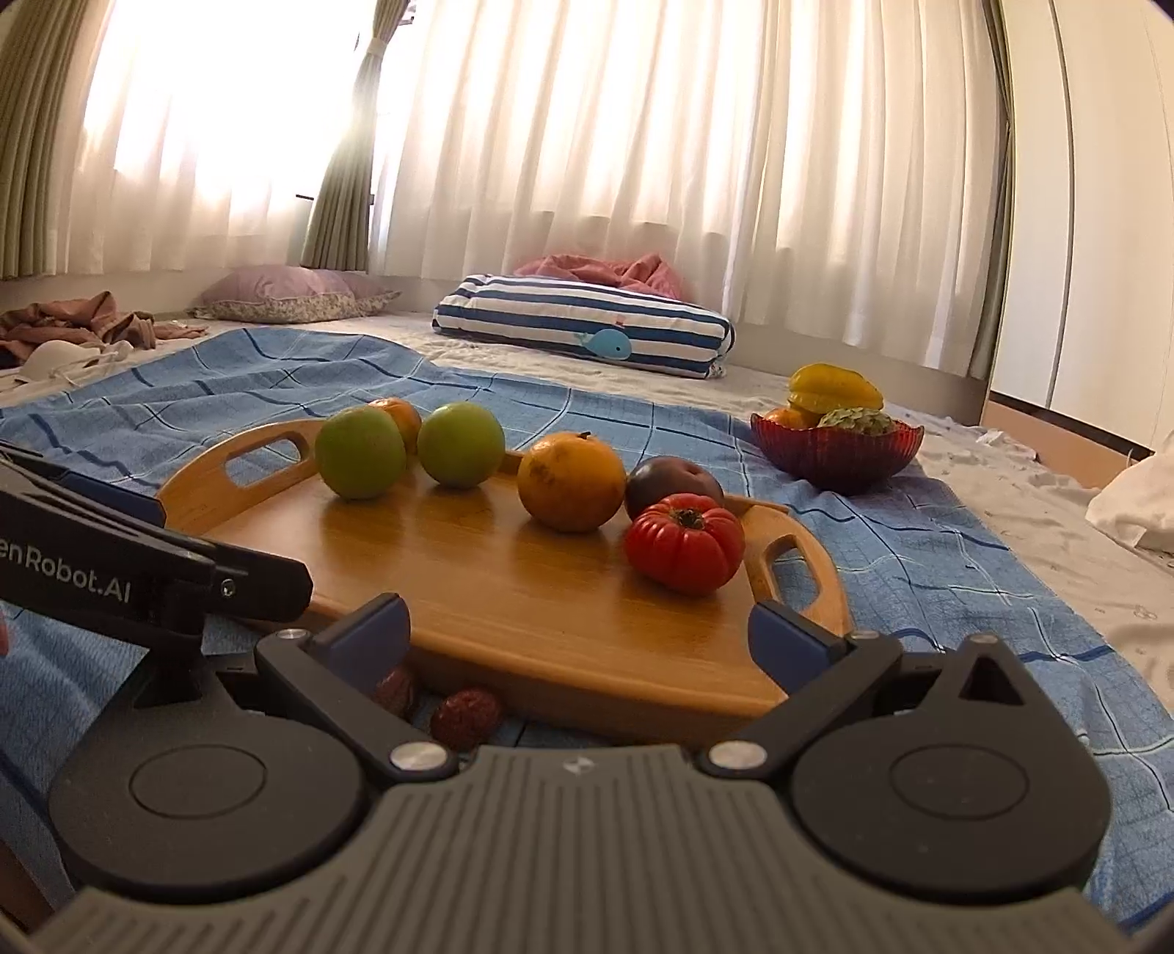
- Is the measured width of the tomato near (690, 544) above 1 inch?
= yes
- Compared with 6 inches, is the larger orange near (572, 478) narrower?
= yes
- Relative to the larger orange near (572, 478), where is the tomato near (690, 544) along the camera's left/right, up/down and forward/back axes? I need it in inches. Roughly is fine.
= right: 2, down: 1, back: 2
